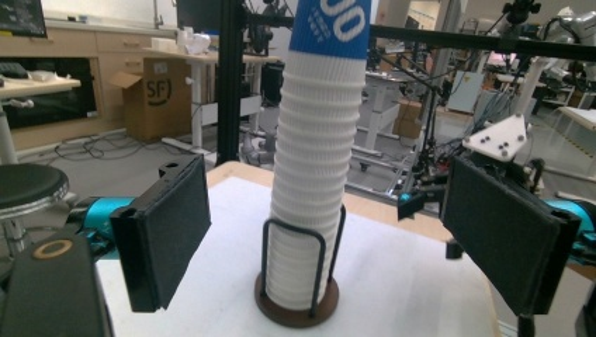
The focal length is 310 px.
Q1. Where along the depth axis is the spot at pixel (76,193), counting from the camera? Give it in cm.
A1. 167.2cm.

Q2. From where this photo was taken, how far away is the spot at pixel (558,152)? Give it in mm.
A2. 3656mm.

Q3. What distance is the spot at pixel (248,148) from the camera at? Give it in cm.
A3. 231.4cm.

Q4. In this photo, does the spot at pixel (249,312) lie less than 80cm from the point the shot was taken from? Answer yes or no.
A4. Yes.

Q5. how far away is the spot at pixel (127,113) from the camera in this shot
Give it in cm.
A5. 245.5cm.

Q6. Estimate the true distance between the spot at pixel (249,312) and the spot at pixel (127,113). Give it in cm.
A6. 255.6cm.

